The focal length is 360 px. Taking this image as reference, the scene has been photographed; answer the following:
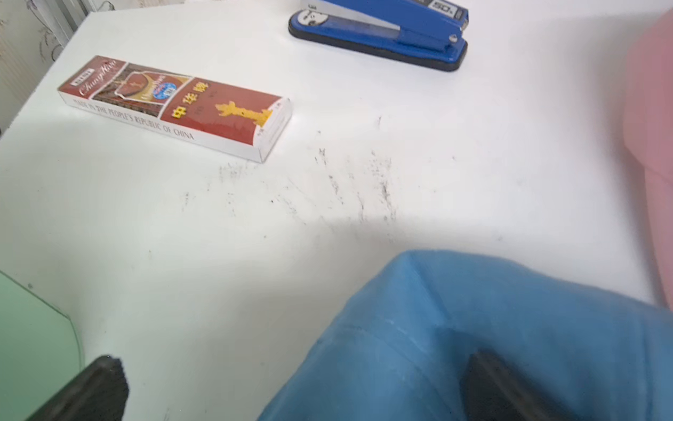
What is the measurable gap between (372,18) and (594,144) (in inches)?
6.80

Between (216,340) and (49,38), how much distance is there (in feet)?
1.341

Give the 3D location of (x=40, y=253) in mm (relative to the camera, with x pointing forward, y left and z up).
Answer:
(203, 179, -25)

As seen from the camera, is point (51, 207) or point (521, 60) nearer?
point (51, 207)

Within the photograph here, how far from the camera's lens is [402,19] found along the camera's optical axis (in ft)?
0.872

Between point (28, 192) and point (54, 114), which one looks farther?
point (54, 114)

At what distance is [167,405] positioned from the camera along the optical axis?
6.42 inches

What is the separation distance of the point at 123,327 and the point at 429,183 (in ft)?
0.608

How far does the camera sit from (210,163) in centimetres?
23.8

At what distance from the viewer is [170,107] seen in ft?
0.812

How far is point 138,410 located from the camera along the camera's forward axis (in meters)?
0.162

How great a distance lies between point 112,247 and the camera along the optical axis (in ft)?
0.670

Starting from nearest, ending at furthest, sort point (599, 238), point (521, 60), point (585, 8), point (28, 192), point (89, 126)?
point (599, 238) → point (28, 192) → point (89, 126) → point (521, 60) → point (585, 8)

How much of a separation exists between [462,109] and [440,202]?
0.079m

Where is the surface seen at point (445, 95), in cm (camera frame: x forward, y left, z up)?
(26.7, -7.8, 8.0)

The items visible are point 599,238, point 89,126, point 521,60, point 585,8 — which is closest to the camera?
point 599,238

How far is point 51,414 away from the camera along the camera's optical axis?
71mm

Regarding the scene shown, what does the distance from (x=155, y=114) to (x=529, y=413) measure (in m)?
0.259

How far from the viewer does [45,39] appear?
35.5 cm

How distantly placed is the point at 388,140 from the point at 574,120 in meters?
0.120

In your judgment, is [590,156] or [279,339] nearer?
[279,339]

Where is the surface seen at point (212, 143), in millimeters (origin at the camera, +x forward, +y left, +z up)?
(239, 87, 44)

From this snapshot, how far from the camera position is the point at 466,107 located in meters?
0.259
